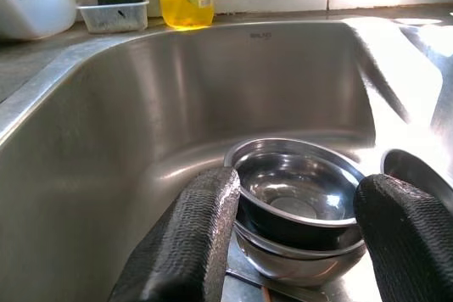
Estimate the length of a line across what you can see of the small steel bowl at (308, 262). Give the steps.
True size ≈ 9.9 cm
Edges: (247, 257), (351, 267)
Apparent size = √((351 - 247)² + (267 - 257)²) = 104 px
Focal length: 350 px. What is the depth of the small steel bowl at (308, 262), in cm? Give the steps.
Distance from the camera = focal length · true size / apparent size = 350 · 9.9 / 104 = 33.3 cm
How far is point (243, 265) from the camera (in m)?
0.372
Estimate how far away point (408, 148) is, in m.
0.507
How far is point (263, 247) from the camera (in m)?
0.304
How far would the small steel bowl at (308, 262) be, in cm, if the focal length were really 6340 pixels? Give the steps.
Distance from the camera = focal length · true size / apparent size = 6340 · 9.9 / 104 = 603.5 cm
